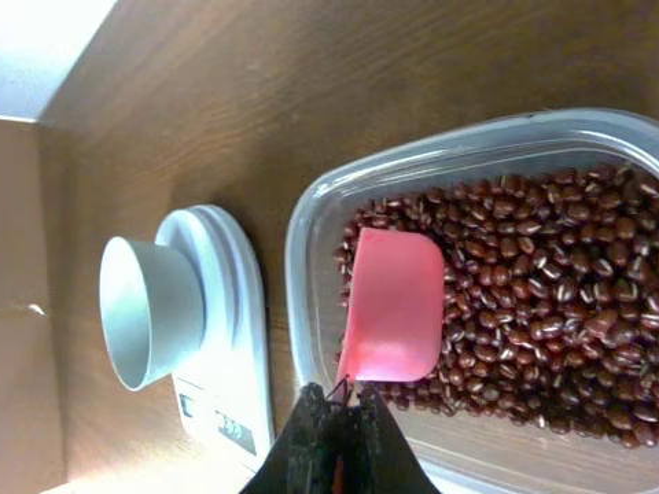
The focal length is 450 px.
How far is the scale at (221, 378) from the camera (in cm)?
38.1
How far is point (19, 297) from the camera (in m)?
0.96
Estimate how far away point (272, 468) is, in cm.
6.0
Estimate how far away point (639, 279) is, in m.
0.13
